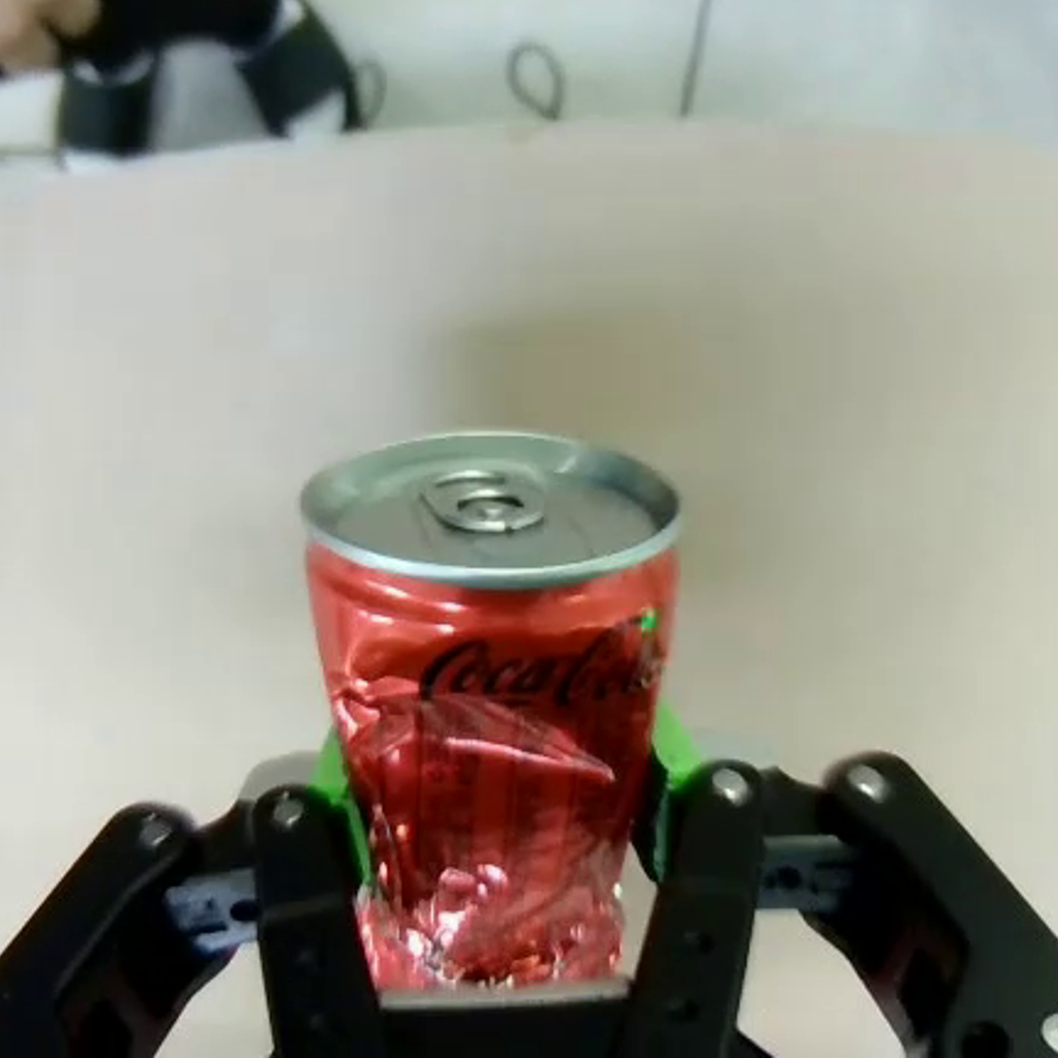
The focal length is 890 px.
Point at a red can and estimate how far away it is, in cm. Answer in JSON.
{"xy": [491, 569], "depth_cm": 10.7}
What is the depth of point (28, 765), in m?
0.221
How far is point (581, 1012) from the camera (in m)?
0.076
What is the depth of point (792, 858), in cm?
10.3
